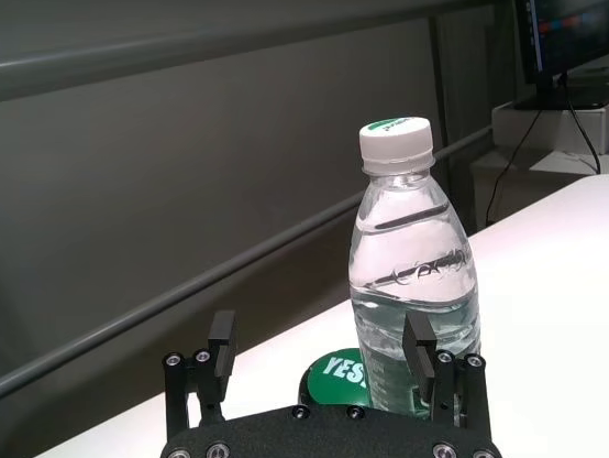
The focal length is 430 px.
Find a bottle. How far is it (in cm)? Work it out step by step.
Pixel: (412, 262)
Edges: (350, 277), (472, 257)
Apparent span = √((472 - 350)² + (277 - 257)²) = 124 px
Real span ≈ 5.7 cm
Distance from the camera = focal length · real span / apparent span = 430 · 5.7 / 124 = 19.8 cm
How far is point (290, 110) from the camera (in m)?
0.94
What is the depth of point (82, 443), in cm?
34.5
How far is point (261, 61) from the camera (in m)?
0.87
